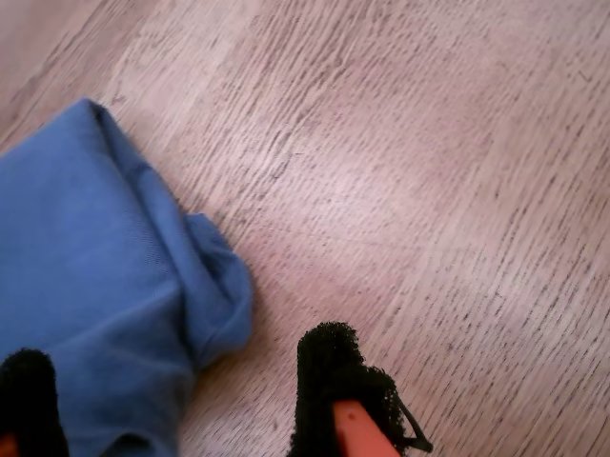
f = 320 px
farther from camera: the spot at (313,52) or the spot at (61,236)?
spot at (313,52)
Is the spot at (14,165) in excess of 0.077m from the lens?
Yep.
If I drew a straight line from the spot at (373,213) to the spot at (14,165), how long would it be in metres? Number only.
0.178
